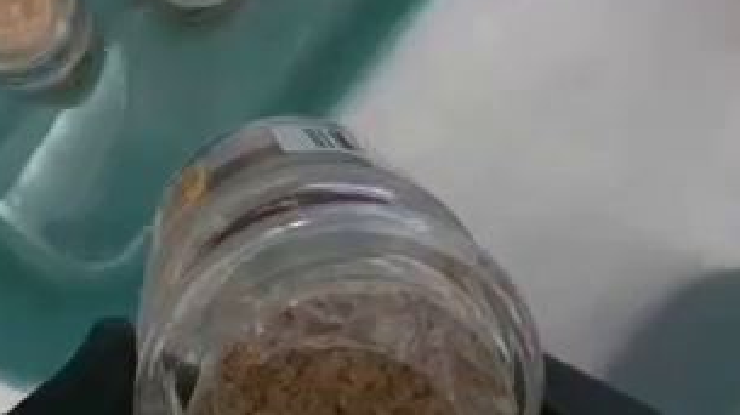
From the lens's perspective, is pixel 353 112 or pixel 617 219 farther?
pixel 617 219

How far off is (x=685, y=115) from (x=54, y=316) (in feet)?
0.77

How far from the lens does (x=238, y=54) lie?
0.26m

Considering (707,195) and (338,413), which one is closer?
(338,413)

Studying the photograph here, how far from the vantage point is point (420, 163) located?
281 millimetres

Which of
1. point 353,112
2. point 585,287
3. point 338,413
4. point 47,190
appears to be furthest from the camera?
point 585,287

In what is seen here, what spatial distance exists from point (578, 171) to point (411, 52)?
7.4 cm

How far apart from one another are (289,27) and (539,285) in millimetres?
126

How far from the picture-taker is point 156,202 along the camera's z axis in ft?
0.81

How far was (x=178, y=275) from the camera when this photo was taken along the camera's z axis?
0.08 meters

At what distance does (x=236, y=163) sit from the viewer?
0.329 feet

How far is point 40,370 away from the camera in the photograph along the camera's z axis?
18.0cm

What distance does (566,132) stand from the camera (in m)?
0.30

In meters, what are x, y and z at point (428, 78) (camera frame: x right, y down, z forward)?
(0.019, -0.044, 0.282)

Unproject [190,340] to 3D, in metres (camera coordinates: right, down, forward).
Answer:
(-0.017, 0.013, 0.074)

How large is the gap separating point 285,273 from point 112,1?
0.20m

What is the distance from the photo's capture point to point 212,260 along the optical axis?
3.17 inches
